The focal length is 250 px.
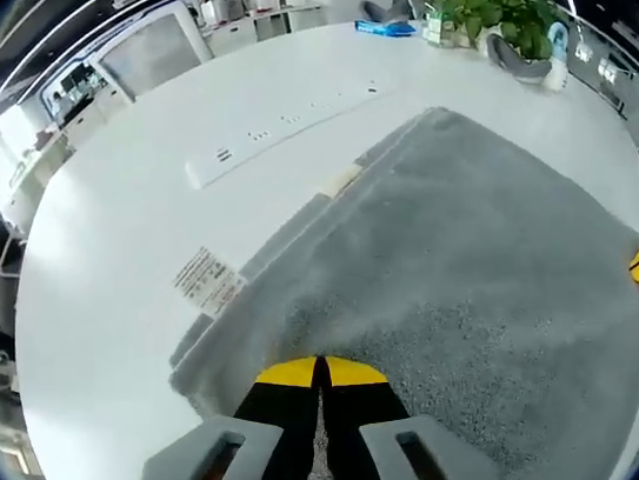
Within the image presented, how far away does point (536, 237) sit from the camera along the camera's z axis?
13.3 centimetres

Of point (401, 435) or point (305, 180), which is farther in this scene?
point (305, 180)

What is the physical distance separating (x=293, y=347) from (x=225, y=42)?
2.625 m

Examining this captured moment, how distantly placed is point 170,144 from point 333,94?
0.225 m

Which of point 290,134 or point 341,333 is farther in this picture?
point 290,134

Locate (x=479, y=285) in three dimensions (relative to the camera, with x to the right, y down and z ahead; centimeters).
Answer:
(9.3, 2.6, 12.3)

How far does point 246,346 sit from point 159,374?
0.244 ft

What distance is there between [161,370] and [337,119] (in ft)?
0.894

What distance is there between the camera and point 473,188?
16.2 cm

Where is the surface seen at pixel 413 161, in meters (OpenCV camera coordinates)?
(0.076, -0.064, 0.185)

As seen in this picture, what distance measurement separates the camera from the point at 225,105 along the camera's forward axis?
0.310m

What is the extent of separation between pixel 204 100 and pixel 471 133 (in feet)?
1.304

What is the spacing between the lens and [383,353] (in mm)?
112

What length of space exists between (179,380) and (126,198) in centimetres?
22.7

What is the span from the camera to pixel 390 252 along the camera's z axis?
14.2 cm

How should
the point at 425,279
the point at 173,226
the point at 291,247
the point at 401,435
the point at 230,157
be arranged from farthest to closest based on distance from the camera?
the point at 230,157, the point at 173,226, the point at 291,247, the point at 425,279, the point at 401,435

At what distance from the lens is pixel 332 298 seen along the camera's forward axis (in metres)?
0.131

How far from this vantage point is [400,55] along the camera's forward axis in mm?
375

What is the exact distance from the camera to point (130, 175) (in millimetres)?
256

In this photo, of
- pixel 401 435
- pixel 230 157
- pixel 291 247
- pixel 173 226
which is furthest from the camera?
pixel 230 157

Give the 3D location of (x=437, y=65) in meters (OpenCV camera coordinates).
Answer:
(0.216, -0.330, 0.344)

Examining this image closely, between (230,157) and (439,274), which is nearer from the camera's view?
(439,274)

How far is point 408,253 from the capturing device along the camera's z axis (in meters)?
0.141
